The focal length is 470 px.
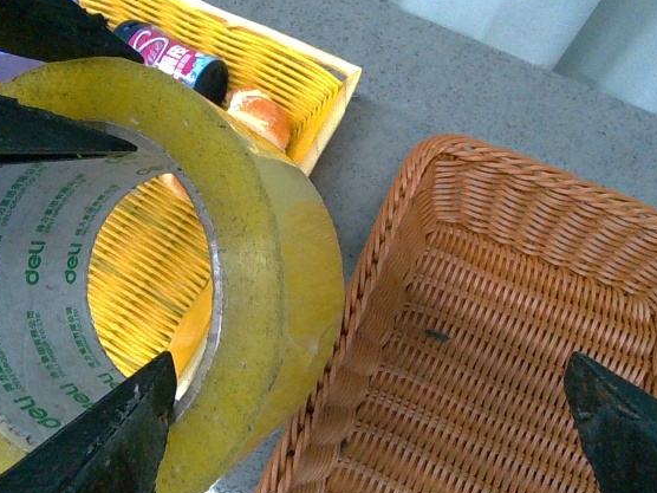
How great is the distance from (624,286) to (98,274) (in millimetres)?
366

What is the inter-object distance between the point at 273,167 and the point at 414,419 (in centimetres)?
23.2

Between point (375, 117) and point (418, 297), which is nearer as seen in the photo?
point (418, 297)

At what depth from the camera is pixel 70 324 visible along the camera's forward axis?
0.149 m

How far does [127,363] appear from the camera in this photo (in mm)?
300

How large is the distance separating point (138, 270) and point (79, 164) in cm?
20.2

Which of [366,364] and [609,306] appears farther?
[609,306]

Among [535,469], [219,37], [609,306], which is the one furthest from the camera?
[219,37]

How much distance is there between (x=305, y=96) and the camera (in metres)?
0.346

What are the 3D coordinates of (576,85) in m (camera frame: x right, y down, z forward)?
(0.219, -0.142, 0.418)

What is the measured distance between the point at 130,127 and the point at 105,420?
0.065m

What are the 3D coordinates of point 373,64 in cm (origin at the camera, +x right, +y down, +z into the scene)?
(3.9, -15.8, 41.2)

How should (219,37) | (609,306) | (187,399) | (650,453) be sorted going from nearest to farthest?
(650,453)
(187,399)
(609,306)
(219,37)

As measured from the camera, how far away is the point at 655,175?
38.6cm

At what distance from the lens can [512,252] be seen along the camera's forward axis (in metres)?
0.337

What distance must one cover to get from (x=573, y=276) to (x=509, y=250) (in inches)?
1.86

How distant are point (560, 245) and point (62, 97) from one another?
31.0 cm

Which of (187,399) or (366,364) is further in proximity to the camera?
(366,364)

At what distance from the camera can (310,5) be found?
0.433m

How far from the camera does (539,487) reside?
282 mm

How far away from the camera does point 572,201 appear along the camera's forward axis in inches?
11.79

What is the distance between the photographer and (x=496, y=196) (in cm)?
31.8

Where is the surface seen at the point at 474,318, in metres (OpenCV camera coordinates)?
(0.098, 0.049, 0.317)
